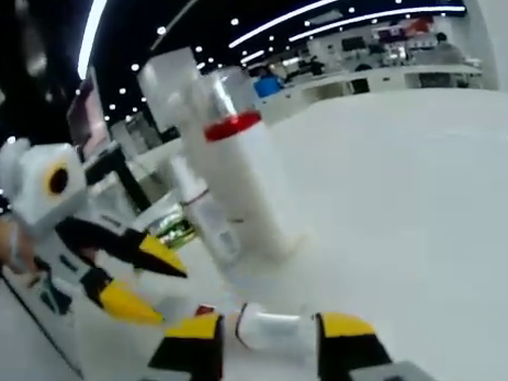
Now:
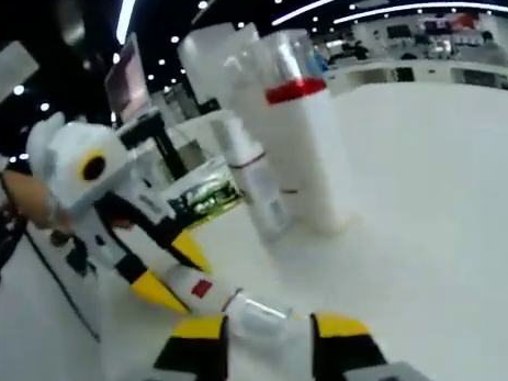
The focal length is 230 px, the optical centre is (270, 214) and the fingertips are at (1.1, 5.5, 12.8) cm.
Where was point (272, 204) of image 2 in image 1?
[222, 235]
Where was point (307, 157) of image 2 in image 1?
[248, 188]
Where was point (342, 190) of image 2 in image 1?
[286, 213]
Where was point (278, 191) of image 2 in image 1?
[226, 222]
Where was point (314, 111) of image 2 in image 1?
[250, 145]
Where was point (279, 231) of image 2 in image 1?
[232, 259]
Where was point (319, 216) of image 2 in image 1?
[267, 242]
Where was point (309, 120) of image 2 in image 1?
[246, 154]
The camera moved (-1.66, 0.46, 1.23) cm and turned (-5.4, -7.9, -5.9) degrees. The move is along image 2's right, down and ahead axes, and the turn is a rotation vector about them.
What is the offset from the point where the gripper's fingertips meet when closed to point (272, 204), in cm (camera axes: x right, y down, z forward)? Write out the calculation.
In image 1: (222, 235)
Lens distortion: small
With the camera's turn undone = (222, 235) rotated by (5.4, 7.9, 5.9) degrees = (254, 210)
Parallax in x = 254 − 272 = -18 px
Pixels from centre = 254 − 270 = -16 px
Depth = (focal length × move right − pixels from centre × move ahead) ÷ parallax = (230 × (-1.66) − (-16) × 1.23) ÷ (-18) = (-381.8 − (-19.68)) ÷ (-18) = -362.12 ÷ (-18) = 20.1 cm
Right of the camera = (x − centre x) × depth ÷ focal length = (272 − 270) × 20.1 ÷ 230 = 0.2 cm
Down from the camera = (y − centre y) × depth ÷ focal length = (204 − 214) × 20.1 ÷ 230 = -0.9 cm
From the fingertips = (right, down, depth) − fingertips = (0.2, -0.9, 20.1) − (1.1, 5.5, 12.8) = (-0.9, -6.4, 7.3) cm
Between the fingers? no
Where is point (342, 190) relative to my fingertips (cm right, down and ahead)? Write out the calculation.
In image 1: (286, 213)
Lens distortion: too large to triangulate
Estimated depth ≈ 16.9 cm
Right of the camera ≈ 5.5 cm
Down from the camera ≈ -1.8 cm
From the fingertips = (right, down, depth) − fingertips = (5.5, -1.8, 16.9) − (1.1, 5.5, 12.8) = (4.4, -7.3, 4.1) cm
Between the fingers? no
